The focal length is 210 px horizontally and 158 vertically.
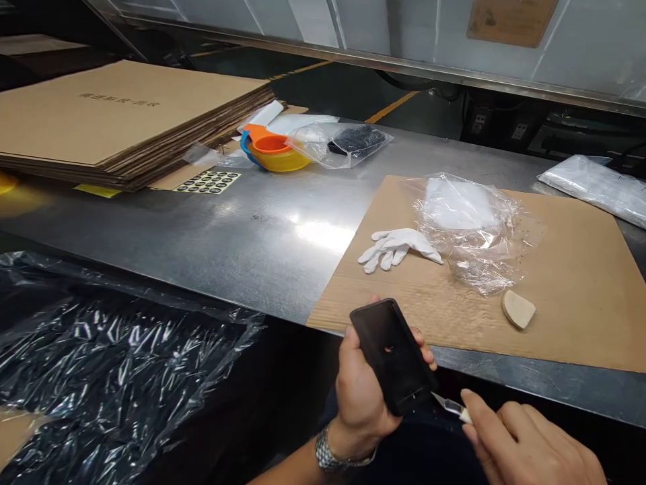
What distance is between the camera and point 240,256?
0.470 meters

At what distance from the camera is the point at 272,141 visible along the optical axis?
58.4 centimetres

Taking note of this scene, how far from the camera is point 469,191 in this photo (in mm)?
376

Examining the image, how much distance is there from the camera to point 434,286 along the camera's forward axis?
30.9cm

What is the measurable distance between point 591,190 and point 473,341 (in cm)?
51.0

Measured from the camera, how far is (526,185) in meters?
0.373

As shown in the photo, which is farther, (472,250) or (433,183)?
(433,183)

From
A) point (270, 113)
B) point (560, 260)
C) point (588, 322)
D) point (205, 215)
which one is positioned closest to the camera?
point (588, 322)

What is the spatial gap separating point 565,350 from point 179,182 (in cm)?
82.6

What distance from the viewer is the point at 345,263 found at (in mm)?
391

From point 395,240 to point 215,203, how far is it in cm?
38.5

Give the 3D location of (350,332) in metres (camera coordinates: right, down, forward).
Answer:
(0.024, 0.112, 0.212)

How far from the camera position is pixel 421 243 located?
1.106 ft

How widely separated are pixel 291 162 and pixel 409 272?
1.454 feet

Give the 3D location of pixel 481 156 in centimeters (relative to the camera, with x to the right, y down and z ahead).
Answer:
(40.3, -32.2, 47.0)

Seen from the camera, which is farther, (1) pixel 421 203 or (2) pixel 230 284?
(2) pixel 230 284

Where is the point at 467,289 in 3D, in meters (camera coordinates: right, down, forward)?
(0.214, 0.103, 0.285)

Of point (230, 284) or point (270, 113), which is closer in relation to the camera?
point (230, 284)

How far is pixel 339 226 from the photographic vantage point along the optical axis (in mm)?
448

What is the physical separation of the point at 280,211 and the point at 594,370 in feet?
2.067

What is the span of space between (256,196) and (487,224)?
19.05 inches

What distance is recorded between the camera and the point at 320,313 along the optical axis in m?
0.352

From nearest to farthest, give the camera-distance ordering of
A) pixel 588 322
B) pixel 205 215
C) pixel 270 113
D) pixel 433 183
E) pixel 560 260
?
pixel 588 322, pixel 560 260, pixel 433 183, pixel 205 215, pixel 270 113
